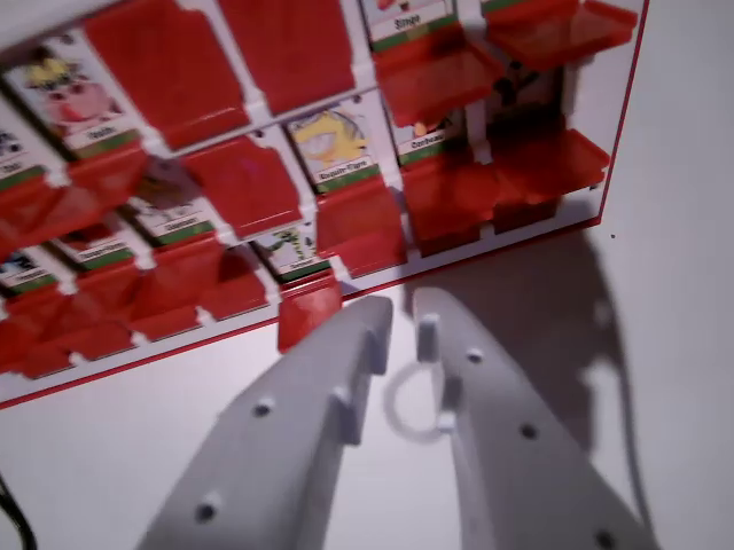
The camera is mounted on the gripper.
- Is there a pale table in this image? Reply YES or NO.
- YES
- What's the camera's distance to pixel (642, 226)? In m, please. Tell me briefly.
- Depth: 0.178 m.
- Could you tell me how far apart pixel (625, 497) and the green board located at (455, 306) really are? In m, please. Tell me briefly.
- I can't see the green board here.
